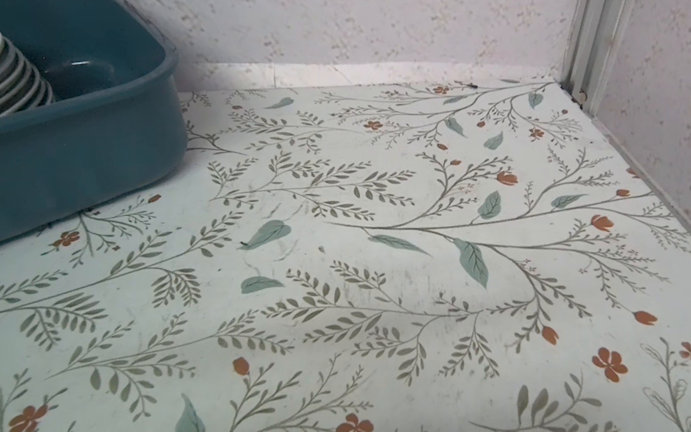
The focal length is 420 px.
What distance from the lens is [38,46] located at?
0.441m

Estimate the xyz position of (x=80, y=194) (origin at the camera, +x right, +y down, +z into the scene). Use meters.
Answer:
(-0.154, -0.011, 0.296)

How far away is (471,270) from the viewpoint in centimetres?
24.1

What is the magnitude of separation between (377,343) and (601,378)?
0.368 feet

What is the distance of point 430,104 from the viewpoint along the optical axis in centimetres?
39.5

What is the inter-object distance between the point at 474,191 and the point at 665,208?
0.451ft

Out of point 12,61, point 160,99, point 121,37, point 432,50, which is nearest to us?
point 160,99

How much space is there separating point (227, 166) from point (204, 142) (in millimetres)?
42

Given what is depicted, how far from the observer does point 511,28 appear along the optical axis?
0.446 metres

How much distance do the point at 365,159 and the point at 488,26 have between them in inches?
9.27

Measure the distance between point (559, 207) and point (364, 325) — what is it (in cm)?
16.0

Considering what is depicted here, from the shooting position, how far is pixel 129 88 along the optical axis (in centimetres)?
27.1

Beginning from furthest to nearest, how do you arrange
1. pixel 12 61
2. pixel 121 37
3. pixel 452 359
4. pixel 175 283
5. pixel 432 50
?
pixel 432 50 > pixel 121 37 > pixel 12 61 > pixel 175 283 > pixel 452 359

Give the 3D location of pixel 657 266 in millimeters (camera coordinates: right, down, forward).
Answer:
(192, 29, 225)

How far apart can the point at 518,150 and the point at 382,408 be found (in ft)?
0.755

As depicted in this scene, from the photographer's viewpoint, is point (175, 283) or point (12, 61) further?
point (12, 61)

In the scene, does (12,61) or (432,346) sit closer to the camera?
(432,346)

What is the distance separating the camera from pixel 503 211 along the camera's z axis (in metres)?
0.277

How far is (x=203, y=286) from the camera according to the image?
25.4 cm

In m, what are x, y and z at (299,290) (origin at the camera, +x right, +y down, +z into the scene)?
(-0.023, 0.039, 0.244)

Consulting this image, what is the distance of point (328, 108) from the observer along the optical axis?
1.310ft

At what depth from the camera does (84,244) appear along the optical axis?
290mm

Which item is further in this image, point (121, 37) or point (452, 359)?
point (121, 37)
